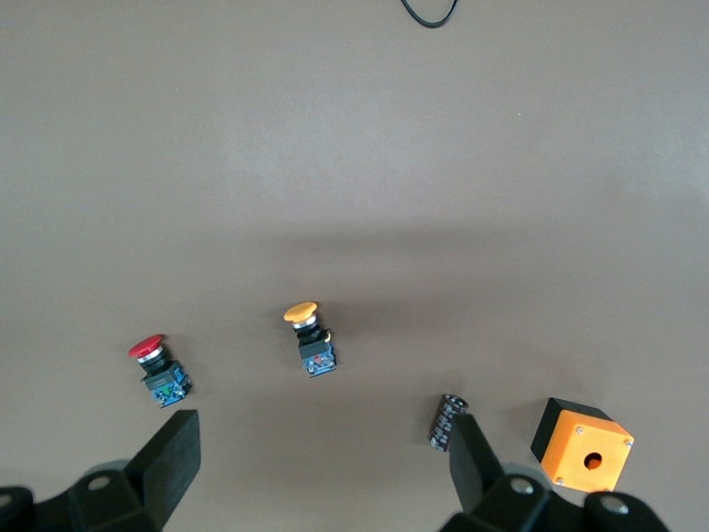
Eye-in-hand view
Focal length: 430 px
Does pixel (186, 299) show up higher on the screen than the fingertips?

Yep.

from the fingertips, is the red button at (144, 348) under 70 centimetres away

Yep.

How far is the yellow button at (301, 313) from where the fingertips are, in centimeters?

31.7 centimetres.

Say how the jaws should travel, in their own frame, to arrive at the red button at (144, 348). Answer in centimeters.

Left by 22.6 centimetres, down by 6.8 centimetres, forward by 31.2 centimetres.

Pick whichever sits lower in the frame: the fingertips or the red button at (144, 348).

The fingertips.

